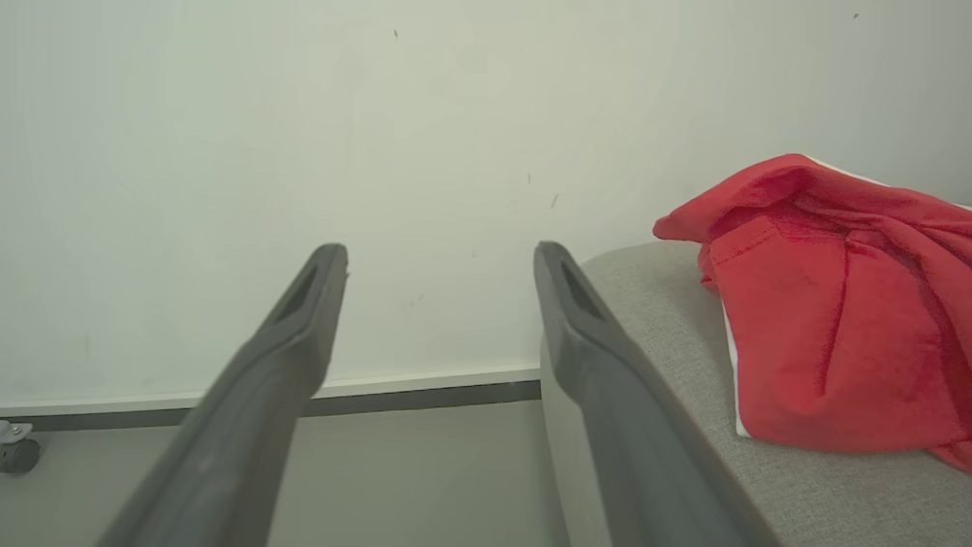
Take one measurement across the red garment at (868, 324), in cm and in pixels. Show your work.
True size ≈ 15.4 cm
Edges: (850, 451), (889, 187)
Size in the image = √((889 − 850)² + (451 − 187)²) = 267 px
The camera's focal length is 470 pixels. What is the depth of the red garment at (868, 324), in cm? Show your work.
Depth = focal length × true size ÷ size in the image = 470 × 15.4 ÷ 267 = 27.1 cm
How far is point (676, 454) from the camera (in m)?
0.063
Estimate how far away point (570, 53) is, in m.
0.584
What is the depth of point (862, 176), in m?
0.618
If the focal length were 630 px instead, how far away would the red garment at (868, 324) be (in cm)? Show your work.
Depth = focal length × true size ÷ size in the image = 630 × 15.4 ÷ 267 = 36.3 cm
